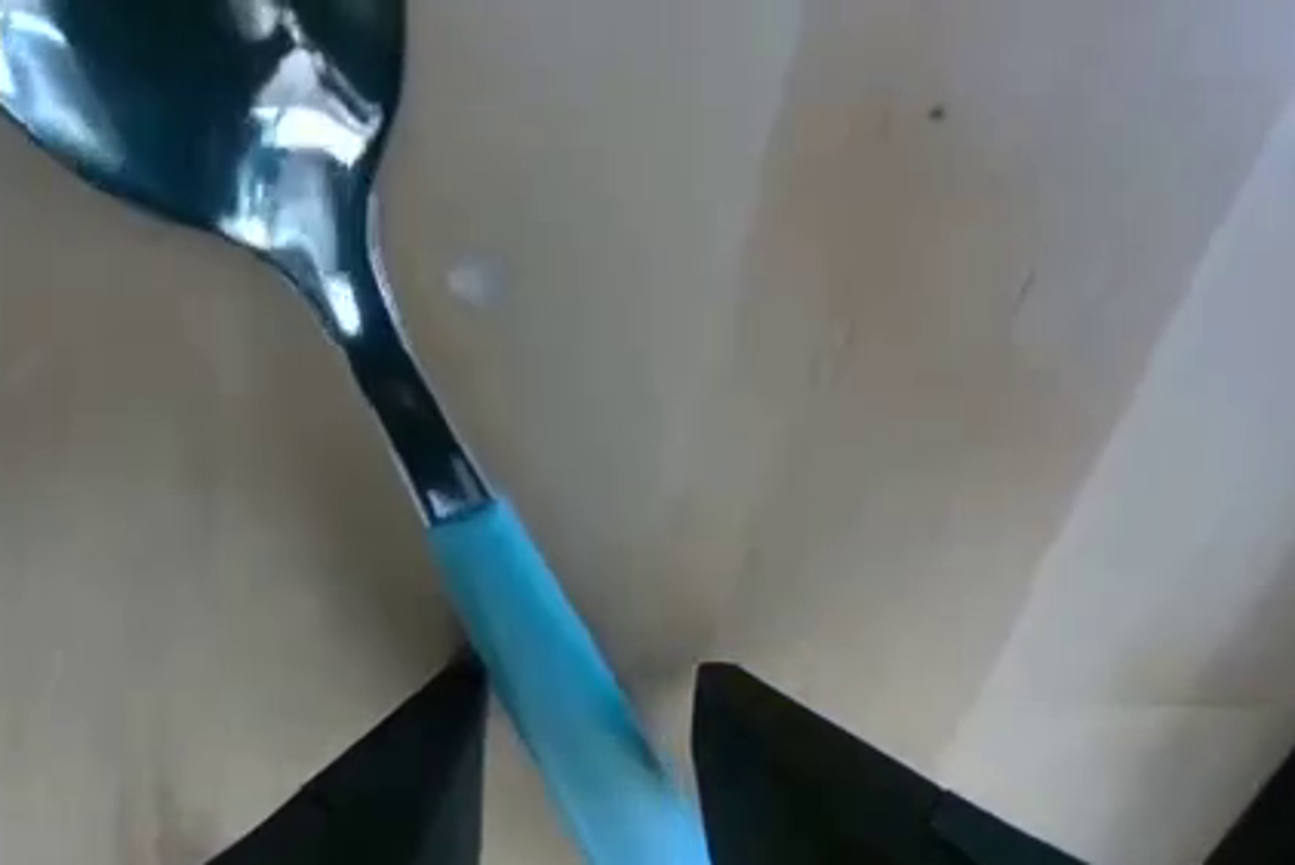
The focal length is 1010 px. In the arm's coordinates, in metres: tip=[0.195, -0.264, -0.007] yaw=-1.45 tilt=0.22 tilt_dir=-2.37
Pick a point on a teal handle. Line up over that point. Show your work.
Teal handle: pixel (632, 820)
Going straight down, the gripper lands at: (611, 720)
Offset right in the picture ~ 0.002 m
Offset up in the picture ~ -0.009 m
Picture right, in the arm's axes = (cos(yaw), sin(yaw)) = (cos(-1.45), sin(-1.45)) = (0.121, -0.993)
Picture up, in the arm's axes = (-sin(yaw), cos(yaw)) = (0.993, 0.121)
Move = offset right * picture right + offset up * picture up = 0.002 * (0.121, -0.993) + (-0.009) * (0.993, 0.121) = (-0.009, -0.003) m
Target = tip + move = (0.195, -0.264) + (-0.009, -0.003) = (0.186, -0.267) m
Length of the move = sqrt((-0.009)**2 + (-0.003)**2) = 0.009 m
Already lined up (within 0.02 m)? 0.009 < 0.02, so yes
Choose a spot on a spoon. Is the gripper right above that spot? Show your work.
Spoon: pixel (207, 103)
Going straight down, the gripper lands at: (611, 720)
Offset right in the picture ~ -0.034 m
Offset up in the picture ~ 0.063 m
Picture right, in the arm's axes = (cos(yaw), sin(yaw)) = (cos(-1.45), sin(-1.45)) = (0.121, -0.993)
Picture up, in the arm's axes = (-sin(yaw), cos(yaw)) = (0.993, 0.121)
Move = offset right * picture right + offset up * picture up = -0.034 * (0.121, -0.993) + 0.063 * (0.993, 0.121) = (0.058, 0.041) m
Target = tip + move = (0.195, -0.264) + (0.058, 0.041) = (0.253, -0.223) m
Length of the move = sqrt(0.058**2 + 0.041**2) = 0.071 m
Lined up (within 0.02 m)? 0.071 >= 0.02, so no
